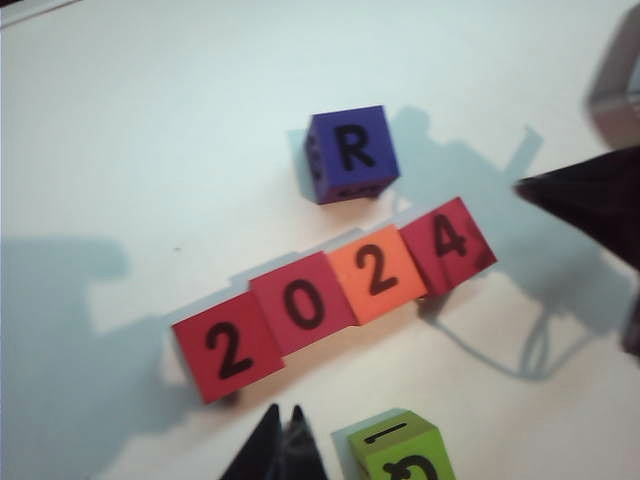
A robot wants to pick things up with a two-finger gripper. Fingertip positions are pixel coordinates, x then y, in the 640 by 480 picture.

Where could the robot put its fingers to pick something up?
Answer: [[314, 238], [356, 339]]

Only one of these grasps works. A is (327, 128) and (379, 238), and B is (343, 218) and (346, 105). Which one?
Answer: B

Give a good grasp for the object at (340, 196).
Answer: [[335, 101], [361, 220]]

